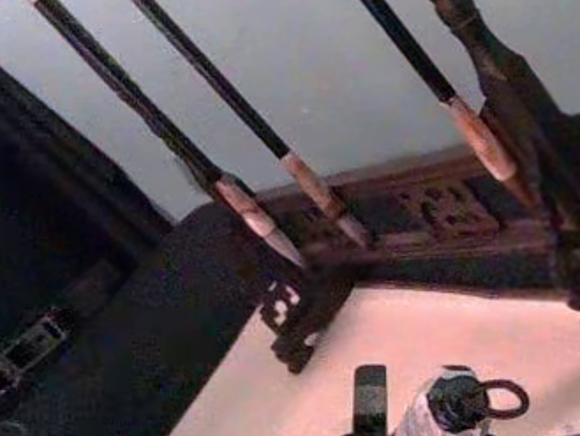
**Can you tell how far pixel x=519, y=334 is from the camera? Measure in cm. Tell me briefly.**
It's roughly 34.0 centimeters from the lens.

**Is pixel x=111, y=352 set back farther from the camera than pixel x=415, y=353? Write 1 for yes and 0 for no.**
1

**Give the range difference of pixel x=120, y=48 relative to pixel x=438, y=142. Measure in cm. Tell me briefly.**
About 22.6 centimeters.

